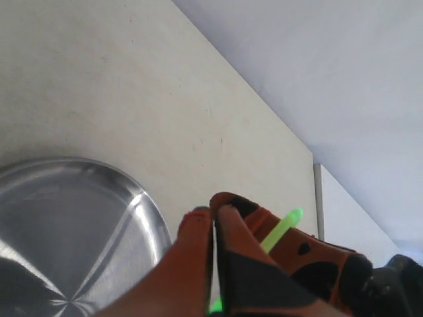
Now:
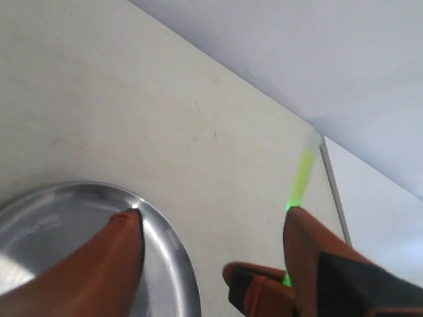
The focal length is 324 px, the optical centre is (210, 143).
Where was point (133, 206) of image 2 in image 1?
[133, 194]
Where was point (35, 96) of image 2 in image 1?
[60, 66]
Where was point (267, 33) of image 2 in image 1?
[290, 54]
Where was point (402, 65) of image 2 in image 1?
[412, 113]
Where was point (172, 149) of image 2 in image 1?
[179, 146]
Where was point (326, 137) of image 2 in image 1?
[322, 165]
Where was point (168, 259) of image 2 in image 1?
[154, 253]
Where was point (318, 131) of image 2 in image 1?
[315, 159]
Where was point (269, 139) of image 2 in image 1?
[270, 157]
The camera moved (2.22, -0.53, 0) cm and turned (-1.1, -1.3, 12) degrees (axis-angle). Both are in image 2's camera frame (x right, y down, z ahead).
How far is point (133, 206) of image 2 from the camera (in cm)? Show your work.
Same point in image 1: (133, 194)
Lens distortion: small
Without the rotation = (133, 194) rotated by (1.1, 1.3, -12) degrees = (152, 201)
Shift in x = 152 − 133 = 19 px
Pixels from centre = 152 − 210 = -58 px
Depth = (focal length × move right − pixels from centre × move ahead) / shift = (324 × 2.22 − (-58) × 0) / 19 = (719.28 − 0) / 19 = 719.28 / 19 = 37.9 cm
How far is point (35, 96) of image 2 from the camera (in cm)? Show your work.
Same point in image 1: (60, 66)
Lens distortion: small
Without the rotation = (60, 66) rotated by (1.1, 1.3, -12) degrees = (55, 92)
Shift in x = 55 − 35 = 20 px
Pixels from centre = 55 − 210 = -155 px
Depth = (focal length × move right − pixels from centre × move ahead) / shift = (324 × 2.22 − (-155) × 0) / 20 = (719.28 − 0) / 20 = 719.28 / 20 = 36.0 cm
